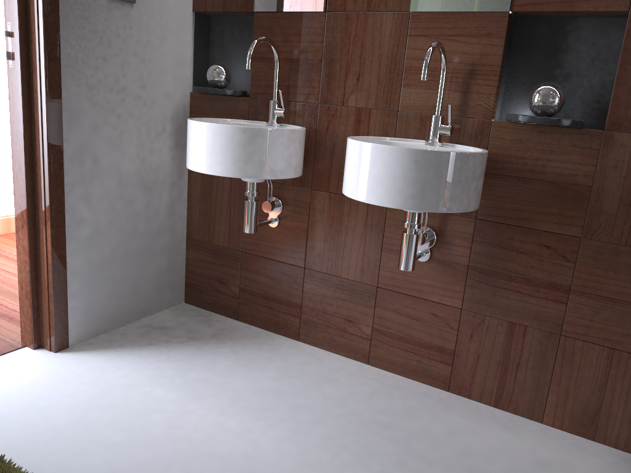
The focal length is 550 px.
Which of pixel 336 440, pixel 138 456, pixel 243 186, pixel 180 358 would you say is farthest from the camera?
pixel 243 186

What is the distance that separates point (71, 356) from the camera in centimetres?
197

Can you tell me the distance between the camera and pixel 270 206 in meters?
2.13

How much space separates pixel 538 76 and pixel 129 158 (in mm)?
1484

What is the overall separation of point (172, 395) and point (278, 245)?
2.37ft

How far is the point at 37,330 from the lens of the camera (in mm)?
1987

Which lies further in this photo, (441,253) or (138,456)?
(441,253)

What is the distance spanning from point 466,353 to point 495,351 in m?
0.10

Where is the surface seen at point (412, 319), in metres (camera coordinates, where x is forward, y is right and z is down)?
(1.97, 0.35, 0.30)

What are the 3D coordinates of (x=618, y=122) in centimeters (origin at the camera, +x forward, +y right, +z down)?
(154, 86, -32)

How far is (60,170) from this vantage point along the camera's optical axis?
6.09 feet

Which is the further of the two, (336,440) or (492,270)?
(492,270)

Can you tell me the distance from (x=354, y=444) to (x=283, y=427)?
0.73 feet

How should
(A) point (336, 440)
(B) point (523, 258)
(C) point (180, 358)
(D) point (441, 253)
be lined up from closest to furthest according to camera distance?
(A) point (336, 440)
(B) point (523, 258)
(D) point (441, 253)
(C) point (180, 358)

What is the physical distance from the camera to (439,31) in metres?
1.75

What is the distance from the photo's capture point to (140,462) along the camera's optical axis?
57.0 inches

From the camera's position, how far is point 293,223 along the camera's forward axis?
216 cm

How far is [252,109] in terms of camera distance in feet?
7.10

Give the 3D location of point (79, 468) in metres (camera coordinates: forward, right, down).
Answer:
(1.41, -0.61, 0.60)

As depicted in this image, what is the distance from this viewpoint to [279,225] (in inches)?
86.2

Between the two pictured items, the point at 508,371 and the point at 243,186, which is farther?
the point at 243,186

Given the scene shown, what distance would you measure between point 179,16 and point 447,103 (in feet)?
3.74

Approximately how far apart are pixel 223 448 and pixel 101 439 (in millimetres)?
341
